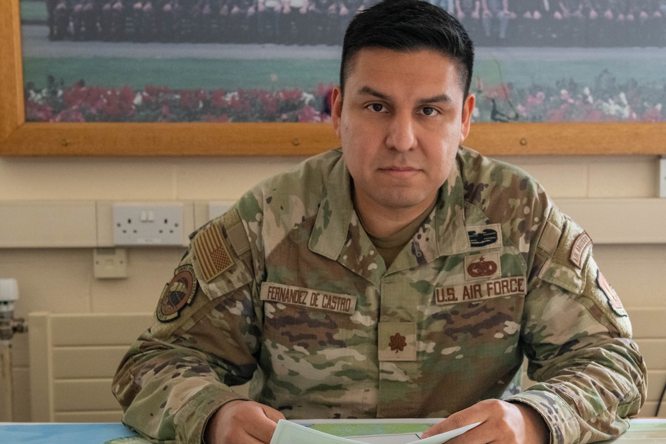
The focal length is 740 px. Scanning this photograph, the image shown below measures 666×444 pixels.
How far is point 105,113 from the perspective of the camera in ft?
6.50

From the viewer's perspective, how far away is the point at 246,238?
55.2 inches

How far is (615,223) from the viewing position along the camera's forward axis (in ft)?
6.39

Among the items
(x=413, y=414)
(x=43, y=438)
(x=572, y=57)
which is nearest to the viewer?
(x=43, y=438)

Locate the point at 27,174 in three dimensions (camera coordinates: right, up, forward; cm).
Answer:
(-79, 12, 202)

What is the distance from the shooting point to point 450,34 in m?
1.31

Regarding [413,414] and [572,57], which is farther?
[572,57]

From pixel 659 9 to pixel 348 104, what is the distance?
1071 mm

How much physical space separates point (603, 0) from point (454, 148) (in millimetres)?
892

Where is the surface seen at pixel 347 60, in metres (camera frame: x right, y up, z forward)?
(0.03, 0.29, 1.38)

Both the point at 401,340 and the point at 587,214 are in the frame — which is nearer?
the point at 401,340

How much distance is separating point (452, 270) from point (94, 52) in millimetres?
1149

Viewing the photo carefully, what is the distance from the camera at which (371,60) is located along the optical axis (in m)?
1.32

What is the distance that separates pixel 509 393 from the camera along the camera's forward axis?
146 centimetres

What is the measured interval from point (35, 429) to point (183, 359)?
25cm

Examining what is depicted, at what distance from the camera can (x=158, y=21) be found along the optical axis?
1.97 m

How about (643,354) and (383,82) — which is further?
(643,354)

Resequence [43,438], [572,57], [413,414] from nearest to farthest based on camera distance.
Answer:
[43,438], [413,414], [572,57]

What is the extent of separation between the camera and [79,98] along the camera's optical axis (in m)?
1.98

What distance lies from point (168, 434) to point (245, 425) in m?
0.17

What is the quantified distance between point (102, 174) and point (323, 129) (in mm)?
589

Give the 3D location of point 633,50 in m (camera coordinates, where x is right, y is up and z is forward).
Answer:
(0.80, 0.46, 1.94)

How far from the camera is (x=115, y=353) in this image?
2001 millimetres
